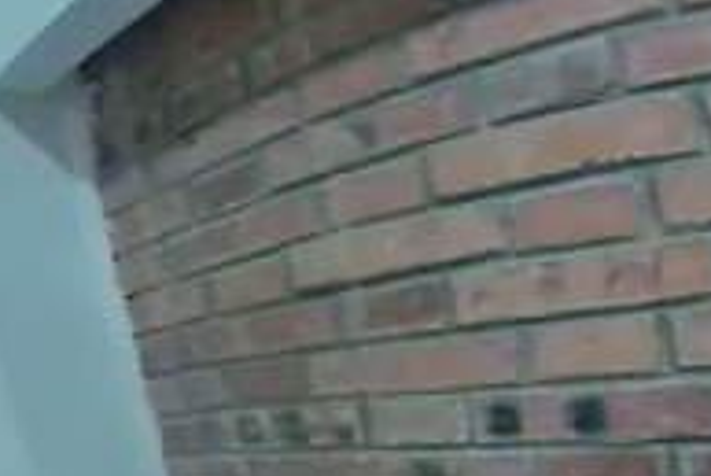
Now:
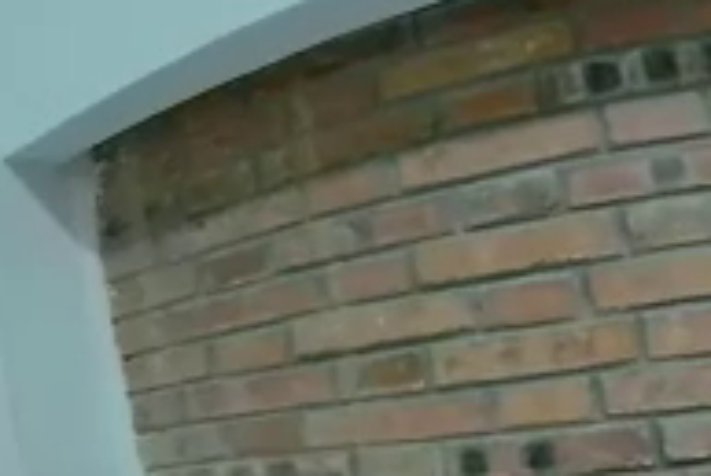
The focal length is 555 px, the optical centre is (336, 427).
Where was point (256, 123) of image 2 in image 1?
[242, 18]
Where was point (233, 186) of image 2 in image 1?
[222, 94]
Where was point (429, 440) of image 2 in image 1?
[450, 391]
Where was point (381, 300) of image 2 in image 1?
[390, 219]
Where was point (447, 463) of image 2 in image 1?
[472, 419]
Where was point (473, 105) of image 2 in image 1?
out of view
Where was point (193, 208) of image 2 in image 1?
[182, 124]
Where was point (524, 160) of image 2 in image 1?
[566, 29]
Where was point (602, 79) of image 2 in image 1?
out of view
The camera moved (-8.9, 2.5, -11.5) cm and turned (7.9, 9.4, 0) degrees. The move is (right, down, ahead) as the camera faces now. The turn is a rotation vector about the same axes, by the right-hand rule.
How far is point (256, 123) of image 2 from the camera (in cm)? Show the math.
Match in image 1: (242, 18)
Lens distortion: too large to triangulate
Estimated depth ≈ 68.1 cm
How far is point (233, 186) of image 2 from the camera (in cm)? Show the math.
Match in image 1: (222, 94)
Lens distortion: too large to triangulate
Estimated depth ≈ 70.8 cm
